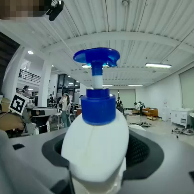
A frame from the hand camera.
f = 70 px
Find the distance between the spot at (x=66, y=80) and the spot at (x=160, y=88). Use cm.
872.9 cm
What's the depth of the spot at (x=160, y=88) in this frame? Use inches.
149.5 in
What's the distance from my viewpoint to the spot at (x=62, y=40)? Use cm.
136.9 cm
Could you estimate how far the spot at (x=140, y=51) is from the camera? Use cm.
185.1 cm
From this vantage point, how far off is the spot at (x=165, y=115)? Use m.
3.059 m
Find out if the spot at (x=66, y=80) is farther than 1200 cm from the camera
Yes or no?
no
